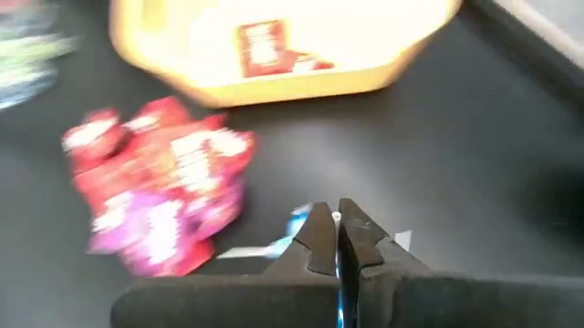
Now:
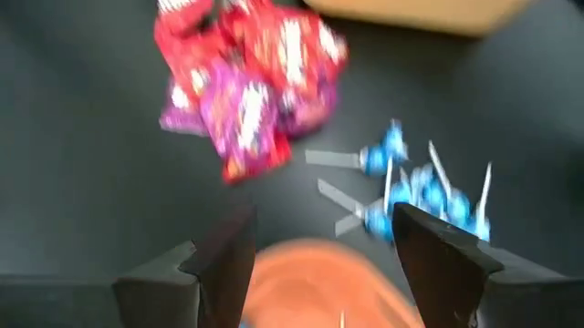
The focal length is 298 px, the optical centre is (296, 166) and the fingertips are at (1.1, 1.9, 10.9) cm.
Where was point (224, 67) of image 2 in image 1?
[135, 193]
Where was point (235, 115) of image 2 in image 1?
[148, 235]
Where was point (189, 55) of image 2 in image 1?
[107, 183]
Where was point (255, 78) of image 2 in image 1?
[163, 195]
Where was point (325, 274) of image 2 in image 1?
out of view
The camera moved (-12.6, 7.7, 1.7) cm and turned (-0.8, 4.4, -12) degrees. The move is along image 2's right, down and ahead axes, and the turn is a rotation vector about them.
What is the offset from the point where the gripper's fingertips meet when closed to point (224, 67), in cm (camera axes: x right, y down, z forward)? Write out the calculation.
In image 1: (135, 193)
Lens distortion: small
Corrected for the turn = (135, 193) rotated by (0.8, -4.4, 12) degrees = (103, 152)
Parallax in x = 103 - 224 = -121 px
Pixels from centre = 103 - 296 = -193 px
Depth = (focal length * move right - pixels from centre * move ahead) / parallax = (298 * (-12.6) - (-193) * 1.7) / (-121) = (-3754.8 - (-328.1)) / (-121) = -3426.7 / (-121) = 28.3 cm
Right of the camera = (x - centre x) * depth / focal length = (224 - 296) * 28.3 / 298 = -6.8 cm
Down from the camera = (y - centre y) * depth / focal length = (67 - 166) * 28.3 / 298 = -9.4 cm
Offset = (right, down, depth) - fingertips = (-6.8, -9.4, 28.3) - (1.1, 1.9, 10.9) = (-7.9, -11.3, 17.4) cm
Between the fingers? no
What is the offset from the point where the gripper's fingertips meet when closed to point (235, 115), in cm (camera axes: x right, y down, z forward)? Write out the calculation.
In image 1: (148, 235)
Lens distortion: small
Corrected for the turn = (148, 235) rotated by (0.8, -4.4, 12) degrees = (107, 198)
Parallax in x = 107 - 235 = -128 px
Pixels from centre = 107 - 296 = -189 px
Depth = (focal length * move right - pixels from centre * move ahead) / parallax = (298 * (-12.6) - (-189) * 1.7) / (-128) = (-3754.8 - (-321.3)) / (-128) = -3433.5 / (-128) = 26.8 cm
Right of the camera = (x - centre x) * depth / focal length = (235 - 296) * 26.8 / 298 = -5.5 cm
Down from the camera = (y - centre y) * depth / focal length = (115 - 166) * 26.8 / 298 = -4.6 cm
Offset = (right, down, depth) - fingertips = (-5.5, -4.6, 26.8) - (1.1, 1.9, 10.9) = (-6.6, -6.5, 15.9) cm
Between the fingers? no
